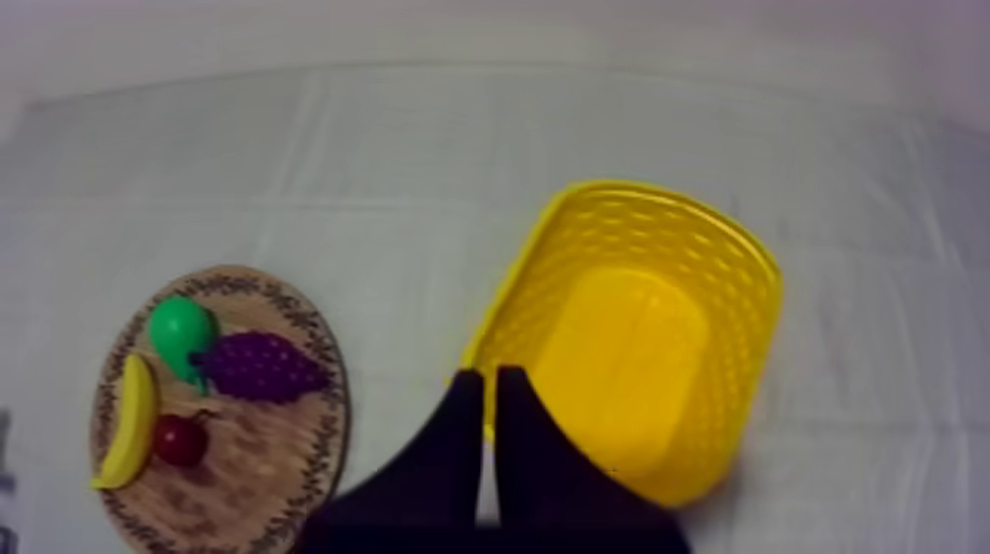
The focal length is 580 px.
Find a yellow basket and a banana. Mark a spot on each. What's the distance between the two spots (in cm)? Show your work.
Yellow basket: pixel (631, 318), depth ≈ 46.9 cm
Banana: pixel (128, 451), depth ≈ 43.1 cm
Gap across the image ≈ 47.5 cm
Depth gap = 46.9 − 43.1 = 3.8 cm
Total distance = √(gap across the image² + depth gap²) = √(47.5² + 3.8²) = 47.7 cm
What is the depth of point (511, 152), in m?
0.558
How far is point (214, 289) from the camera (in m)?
0.521
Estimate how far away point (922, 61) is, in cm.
48.6
